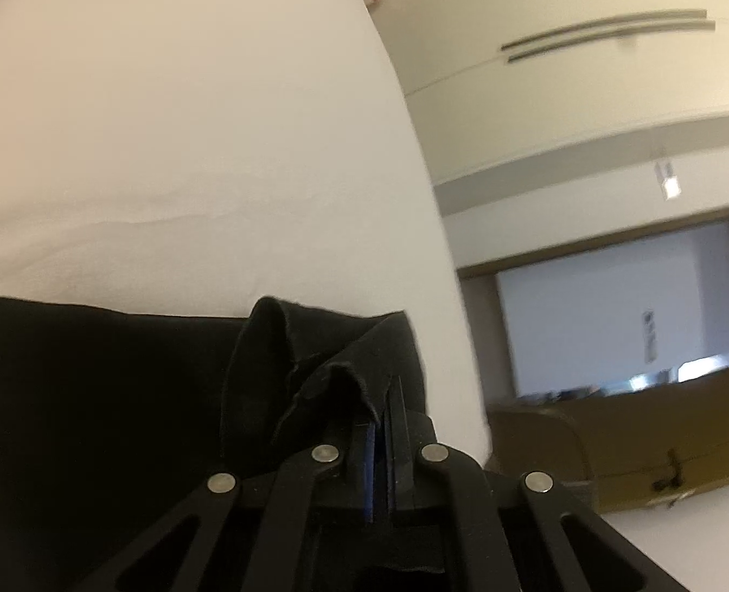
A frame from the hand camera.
the surface at (x=334, y=494) vs the surface at (x=184, y=92) farther ... surface at (x=184, y=92)
white bed (x, y) ... (x=173, y=141)
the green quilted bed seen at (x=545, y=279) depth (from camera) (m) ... Green quilted bed not visible
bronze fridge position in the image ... Not found
